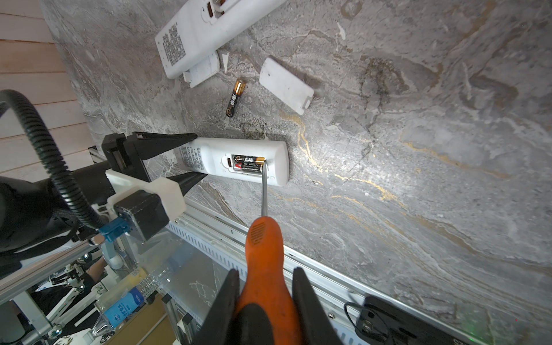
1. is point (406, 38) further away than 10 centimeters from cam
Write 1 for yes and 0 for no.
1
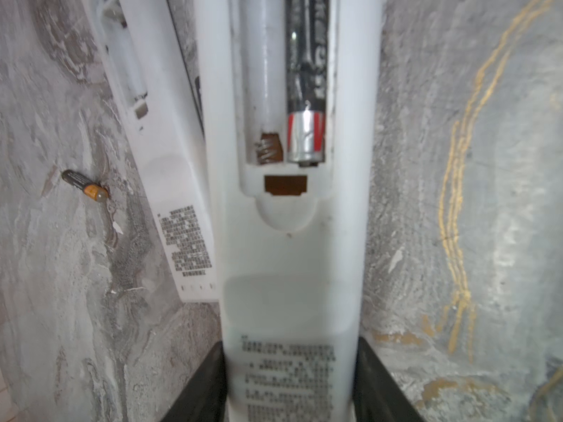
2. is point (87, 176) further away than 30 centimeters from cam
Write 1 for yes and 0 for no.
0
